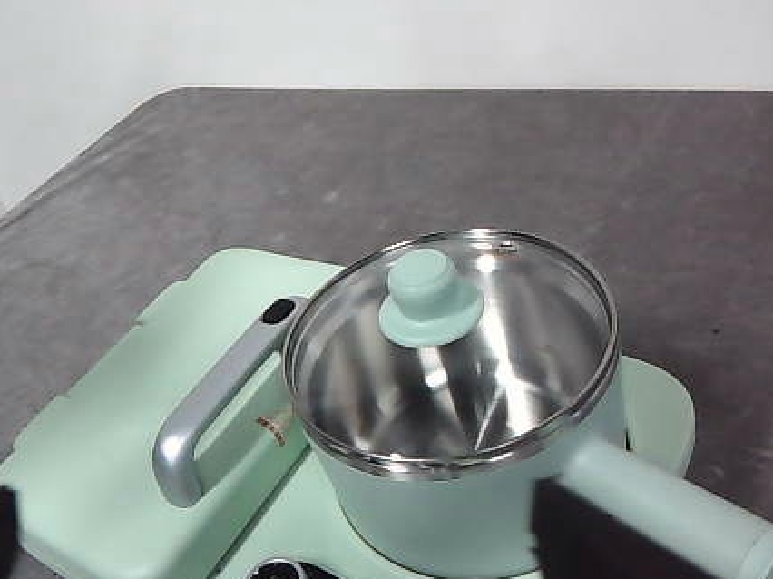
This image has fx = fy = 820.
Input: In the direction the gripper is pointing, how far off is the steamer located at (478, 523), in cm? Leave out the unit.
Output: 19.5
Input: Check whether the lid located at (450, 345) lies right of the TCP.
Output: yes
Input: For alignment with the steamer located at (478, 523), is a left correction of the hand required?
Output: no
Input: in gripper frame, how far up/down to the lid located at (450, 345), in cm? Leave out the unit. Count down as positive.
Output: 7.3
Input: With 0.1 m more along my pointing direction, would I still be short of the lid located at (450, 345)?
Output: yes
